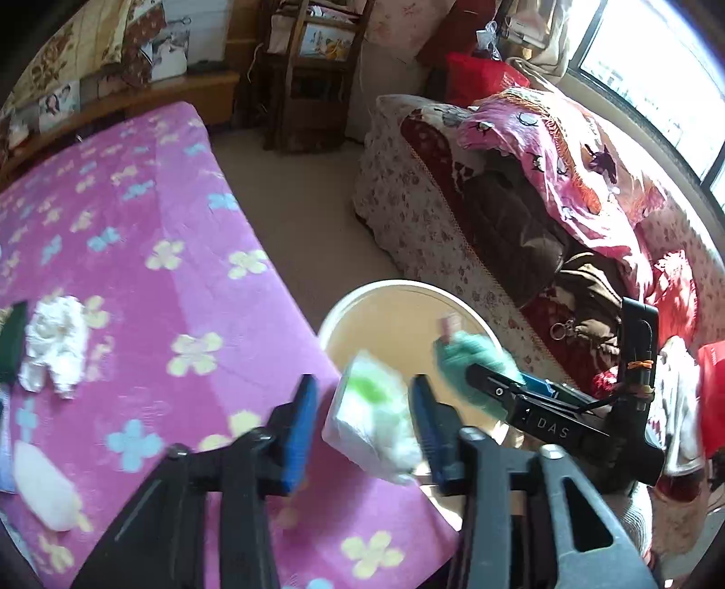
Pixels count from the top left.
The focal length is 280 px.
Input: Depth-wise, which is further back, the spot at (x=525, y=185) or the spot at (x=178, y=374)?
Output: spot at (x=525, y=185)
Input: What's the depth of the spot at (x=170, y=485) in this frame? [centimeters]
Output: 5.0
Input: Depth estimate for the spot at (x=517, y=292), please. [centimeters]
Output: 50.3
